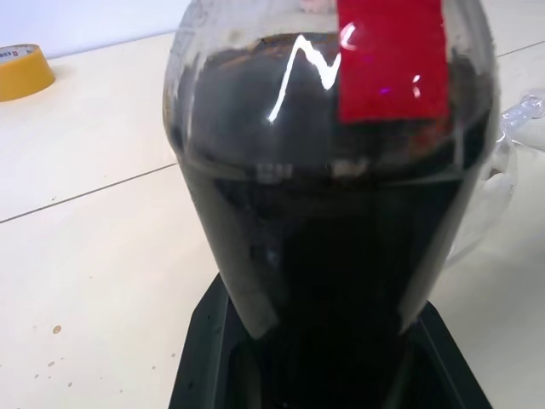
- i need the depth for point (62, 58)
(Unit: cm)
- 50.3 cm.
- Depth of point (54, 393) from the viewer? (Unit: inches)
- 5.5 in.
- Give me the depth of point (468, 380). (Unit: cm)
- 6.0 cm.
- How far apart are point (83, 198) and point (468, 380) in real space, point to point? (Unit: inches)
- 9.6 in.
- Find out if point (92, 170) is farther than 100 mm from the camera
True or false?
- True.
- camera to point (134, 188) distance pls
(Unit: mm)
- 237 mm.
